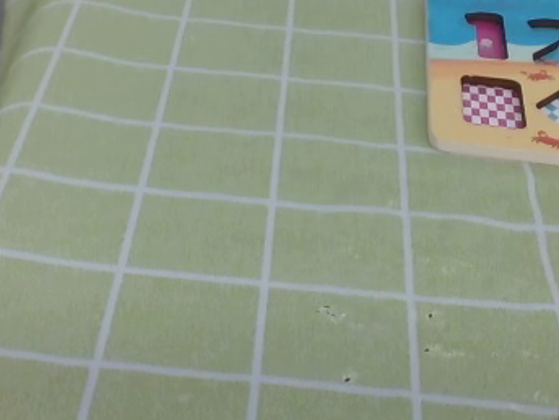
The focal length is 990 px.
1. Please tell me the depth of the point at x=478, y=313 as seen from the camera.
33.7 centimeters
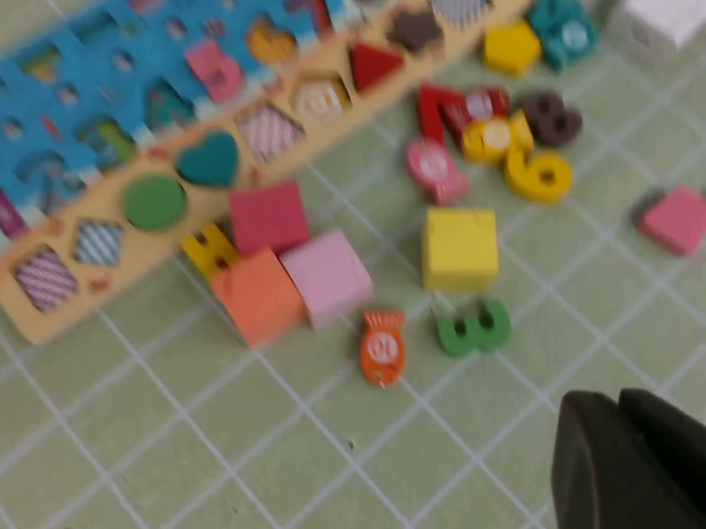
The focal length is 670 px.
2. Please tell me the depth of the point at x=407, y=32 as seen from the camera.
41.8 centimeters
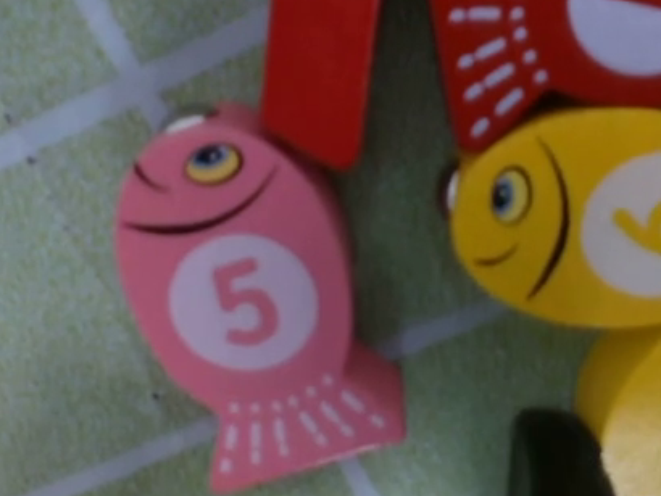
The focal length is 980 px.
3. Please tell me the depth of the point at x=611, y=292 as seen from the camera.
9.3 centimeters
